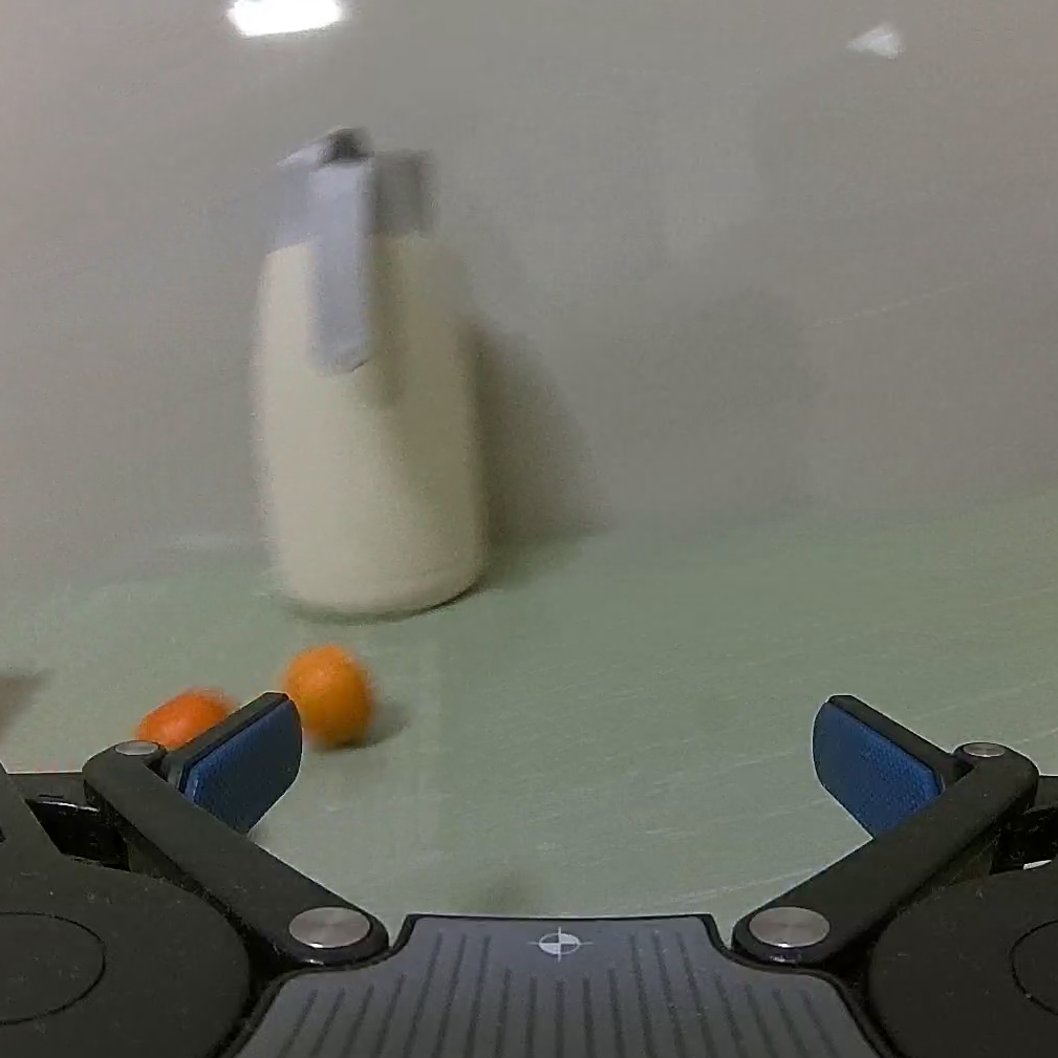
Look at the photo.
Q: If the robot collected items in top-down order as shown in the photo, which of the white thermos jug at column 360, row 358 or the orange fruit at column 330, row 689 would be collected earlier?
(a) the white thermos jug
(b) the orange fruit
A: (a)
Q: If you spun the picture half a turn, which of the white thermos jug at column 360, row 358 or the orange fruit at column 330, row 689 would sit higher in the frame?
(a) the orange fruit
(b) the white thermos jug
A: (a)
